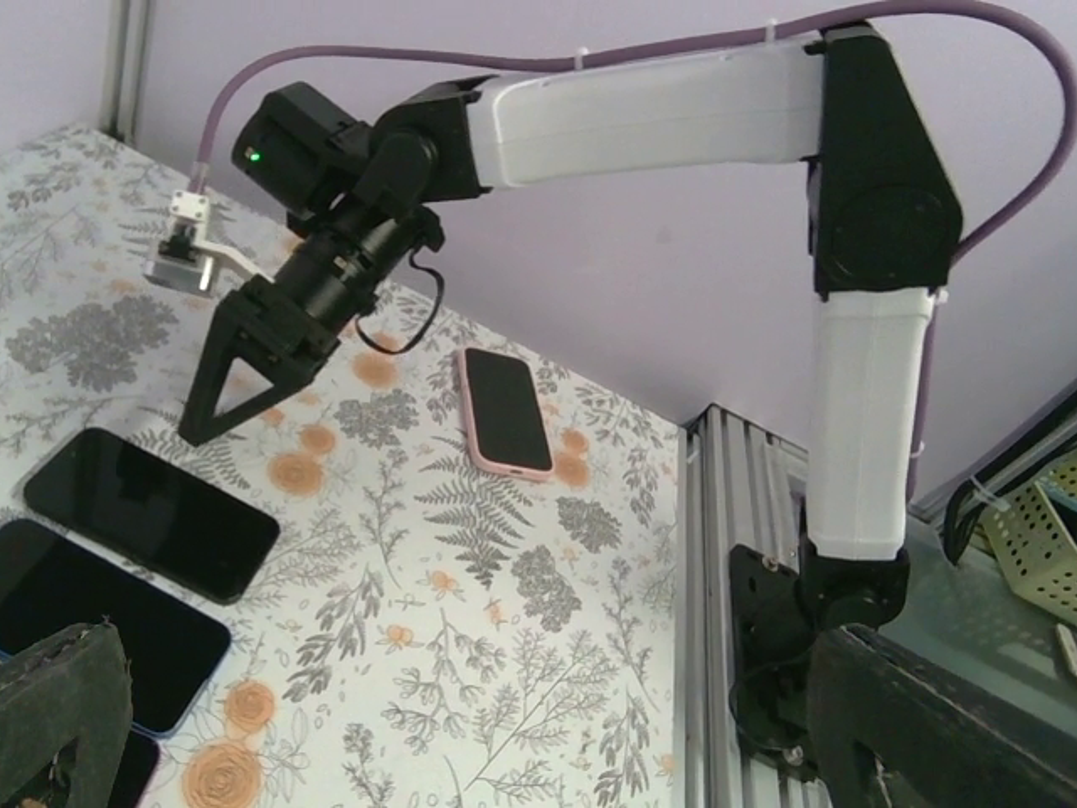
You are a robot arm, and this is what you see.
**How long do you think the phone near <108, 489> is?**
Approximately 14.7 cm.

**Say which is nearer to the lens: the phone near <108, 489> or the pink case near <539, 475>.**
That would be the phone.

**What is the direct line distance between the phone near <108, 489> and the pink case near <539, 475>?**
Estimated: 33.7 cm.

